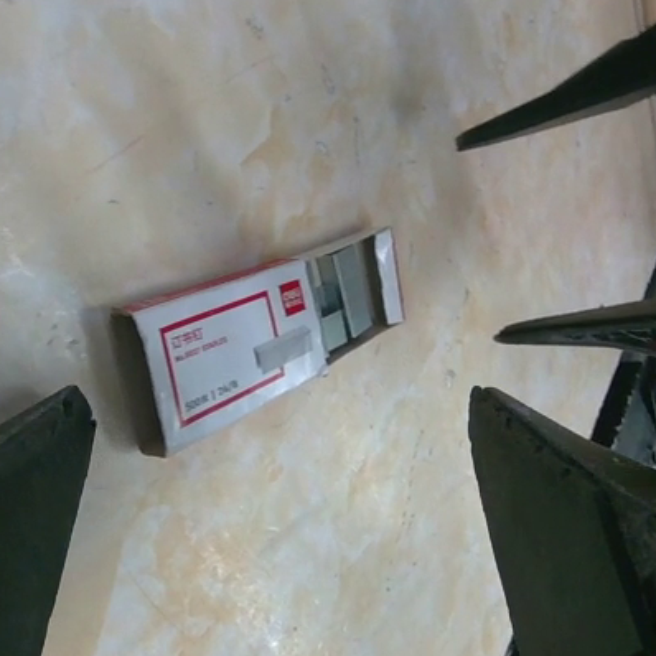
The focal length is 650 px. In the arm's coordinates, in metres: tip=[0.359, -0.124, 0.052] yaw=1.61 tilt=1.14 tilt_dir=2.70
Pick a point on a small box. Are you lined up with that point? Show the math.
Small box: at (223, 345)
Going straight down, the gripper lands at: (201, 400)
Error right in the picture ≈ 0.008 m
Error up in the picture ≈ 0.015 m
Picture right, in the arm's axes = (cos(yaw), sin(yaw)) = (cos(1.61), sin(1.61)) = (-0.039, 0.999)
Picture up, in the arm's axes = (-sin(yaw), cos(yaw)) = (-0.999, -0.039)
Move = error right * picture right + error up * picture up = 0.008 * (-0.039, 0.999) + 0.015 * (-0.999, -0.039) = (-0.015, 0.007) m
Goal = tip + move = (0.359, -0.124) + (-0.015, 0.007) = (0.344, -0.117) m
Length of the move = sqrt((-0.015)^2 + 0.007^2) = 0.017 m
Lined up (within 0.02 m)? 0.017 < 0.02, so yes
